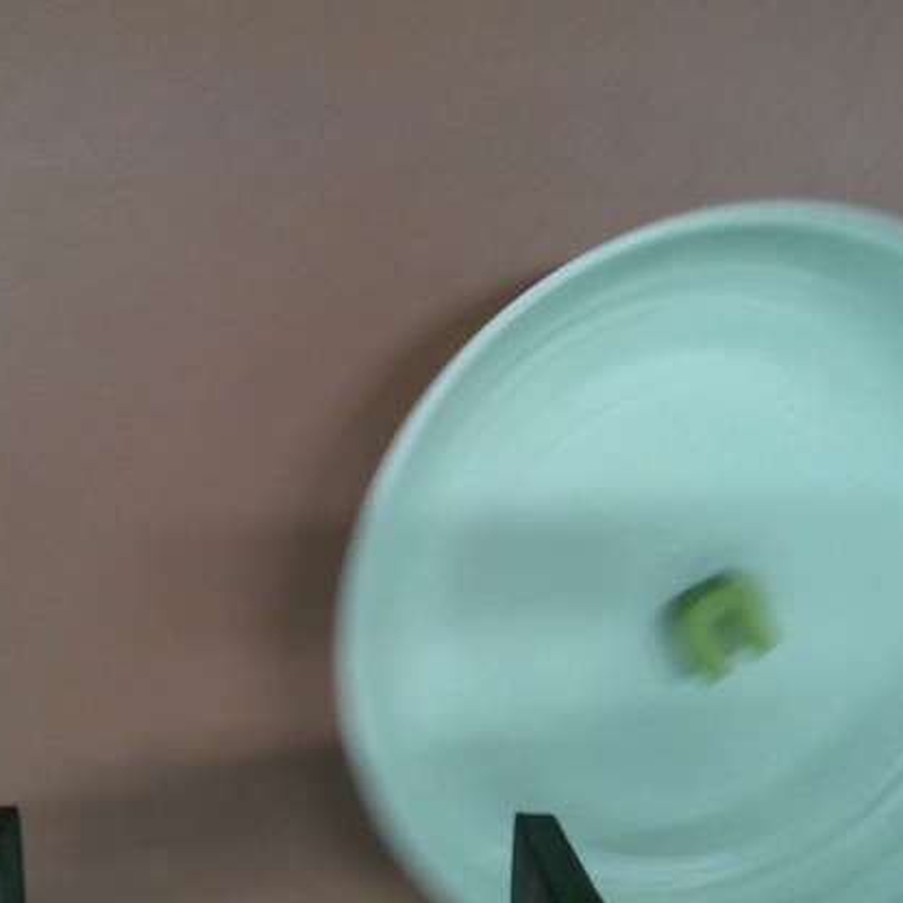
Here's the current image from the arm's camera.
How far in the gripper's pointing direction does the green plate @ (499, 716) lie beyond the fingertips, in cm? A rough figure will do. Use a full sentence. The axial distance from the jaws to the green plate @ (499, 716) is 6 centimetres.
Identify whether the green plate @ (499, 716) is left or right of the gripper in the image. Use a full sentence. To bring the tool in line with the green plate @ (499, 716), nudge it right.
